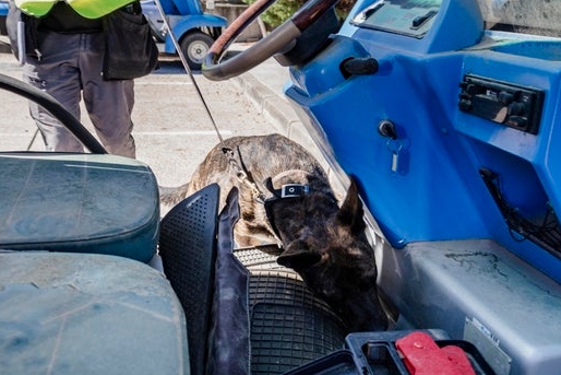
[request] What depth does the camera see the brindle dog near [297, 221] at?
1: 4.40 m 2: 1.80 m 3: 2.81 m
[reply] 2
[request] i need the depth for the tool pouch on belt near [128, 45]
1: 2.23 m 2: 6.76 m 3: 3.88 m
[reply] 1
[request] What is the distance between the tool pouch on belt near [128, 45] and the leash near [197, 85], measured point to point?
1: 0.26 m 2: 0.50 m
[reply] 1
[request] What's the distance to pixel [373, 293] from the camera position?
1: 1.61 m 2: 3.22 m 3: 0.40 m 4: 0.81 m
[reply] 1
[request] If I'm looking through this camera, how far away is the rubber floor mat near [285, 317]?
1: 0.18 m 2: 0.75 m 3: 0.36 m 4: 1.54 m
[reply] 4
